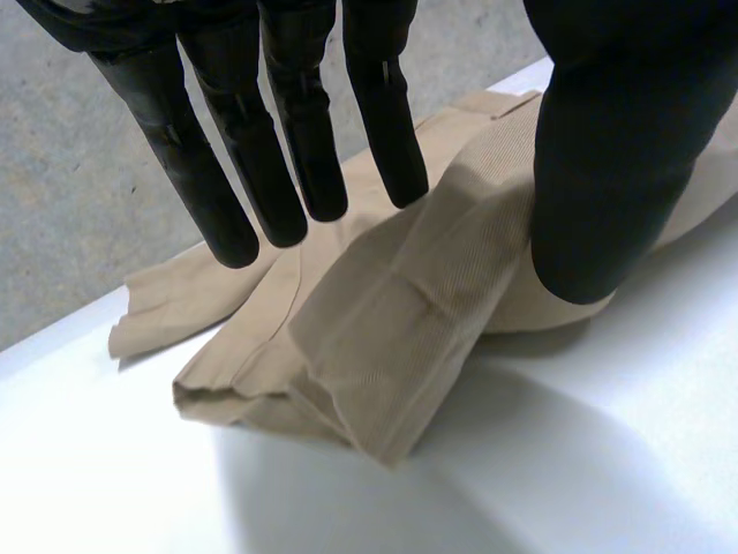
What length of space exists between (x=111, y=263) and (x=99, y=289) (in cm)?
3.6

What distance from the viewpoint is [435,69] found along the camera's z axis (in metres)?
0.751

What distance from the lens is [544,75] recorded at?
0.673m

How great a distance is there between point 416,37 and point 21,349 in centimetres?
69.8

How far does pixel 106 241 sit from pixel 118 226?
0.024m

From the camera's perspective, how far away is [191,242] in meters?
0.627

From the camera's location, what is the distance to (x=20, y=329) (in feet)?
1.817

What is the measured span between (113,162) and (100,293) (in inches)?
6.69

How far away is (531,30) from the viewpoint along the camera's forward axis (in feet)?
2.713

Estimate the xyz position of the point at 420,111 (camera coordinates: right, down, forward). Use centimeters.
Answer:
(8.3, -28.3, 75.3)

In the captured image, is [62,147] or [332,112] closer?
[62,147]

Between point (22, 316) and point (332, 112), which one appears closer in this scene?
point (22, 316)

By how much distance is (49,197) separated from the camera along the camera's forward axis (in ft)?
1.778

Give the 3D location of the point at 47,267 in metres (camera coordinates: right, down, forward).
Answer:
(-0.399, -0.017, 0.555)

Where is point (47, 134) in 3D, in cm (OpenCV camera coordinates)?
(-38.0, -17.3, 52.9)

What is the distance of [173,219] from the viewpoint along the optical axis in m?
0.611

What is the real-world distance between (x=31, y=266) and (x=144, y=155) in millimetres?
192

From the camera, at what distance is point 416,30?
2.367ft

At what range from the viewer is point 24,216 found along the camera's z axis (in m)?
0.535
